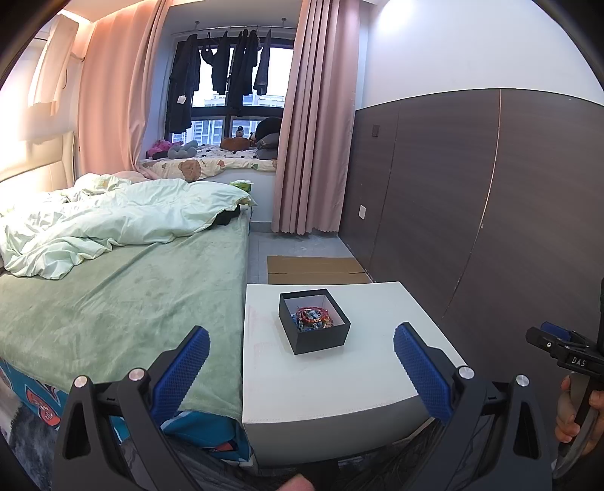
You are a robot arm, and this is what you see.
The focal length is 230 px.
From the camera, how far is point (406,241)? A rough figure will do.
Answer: 116 centimetres from the camera.
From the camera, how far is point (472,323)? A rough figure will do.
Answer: 69 centimetres from the camera.
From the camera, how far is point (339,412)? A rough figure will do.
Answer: 29 centimetres from the camera.
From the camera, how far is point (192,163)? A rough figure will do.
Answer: 169 centimetres from the camera.
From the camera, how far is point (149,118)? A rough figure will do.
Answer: 177 centimetres from the camera.
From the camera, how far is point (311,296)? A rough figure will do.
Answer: 49 centimetres from the camera.
